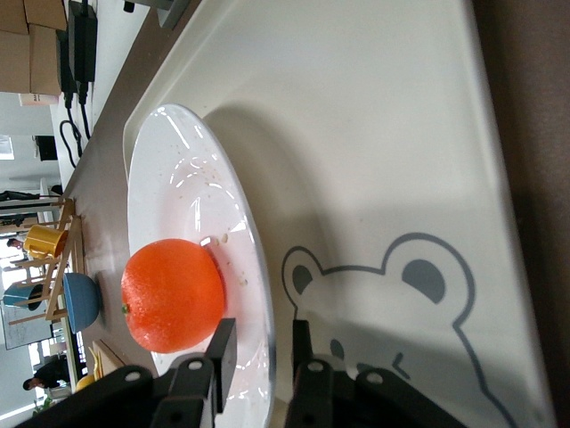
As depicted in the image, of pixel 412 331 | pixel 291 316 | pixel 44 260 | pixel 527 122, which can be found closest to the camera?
pixel 527 122

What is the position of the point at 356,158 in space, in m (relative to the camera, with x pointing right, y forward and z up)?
(0.029, 0.146, 0.024)

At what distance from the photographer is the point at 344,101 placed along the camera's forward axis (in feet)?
0.484

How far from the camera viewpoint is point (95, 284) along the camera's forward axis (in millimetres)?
770

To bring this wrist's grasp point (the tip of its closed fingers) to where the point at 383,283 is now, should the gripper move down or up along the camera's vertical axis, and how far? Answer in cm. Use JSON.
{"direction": "up", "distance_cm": 3.2}

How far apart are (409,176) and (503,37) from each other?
0.050m

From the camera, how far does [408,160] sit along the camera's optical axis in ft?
0.416

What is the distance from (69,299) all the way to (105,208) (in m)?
0.278

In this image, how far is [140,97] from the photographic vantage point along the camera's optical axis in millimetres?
376

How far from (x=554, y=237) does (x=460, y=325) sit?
41mm

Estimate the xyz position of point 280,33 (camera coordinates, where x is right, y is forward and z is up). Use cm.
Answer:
(-0.3, 17.6, 9.3)

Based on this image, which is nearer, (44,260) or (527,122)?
(527,122)

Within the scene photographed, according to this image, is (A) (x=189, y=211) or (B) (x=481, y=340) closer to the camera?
(B) (x=481, y=340)

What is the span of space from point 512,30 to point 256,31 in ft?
0.440

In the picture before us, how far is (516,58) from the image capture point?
0.322ft

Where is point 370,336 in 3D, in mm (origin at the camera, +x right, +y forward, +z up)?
(36, 148, -52)

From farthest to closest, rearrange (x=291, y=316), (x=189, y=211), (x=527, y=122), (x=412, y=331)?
(x=189, y=211) → (x=291, y=316) → (x=412, y=331) → (x=527, y=122)

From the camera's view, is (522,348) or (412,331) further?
(412,331)

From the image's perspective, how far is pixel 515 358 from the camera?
0.103 m

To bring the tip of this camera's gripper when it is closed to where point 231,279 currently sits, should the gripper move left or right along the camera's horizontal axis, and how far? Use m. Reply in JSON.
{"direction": "left", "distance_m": 0.026}

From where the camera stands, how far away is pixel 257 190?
20.6 cm

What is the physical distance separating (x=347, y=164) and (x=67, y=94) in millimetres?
796

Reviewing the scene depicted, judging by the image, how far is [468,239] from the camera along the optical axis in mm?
112

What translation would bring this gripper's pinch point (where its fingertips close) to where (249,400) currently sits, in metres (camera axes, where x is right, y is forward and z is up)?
(-0.011, 0.036, -0.048)

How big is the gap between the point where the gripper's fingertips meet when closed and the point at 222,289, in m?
0.076

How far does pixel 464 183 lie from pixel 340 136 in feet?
0.190

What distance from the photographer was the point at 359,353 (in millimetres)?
155
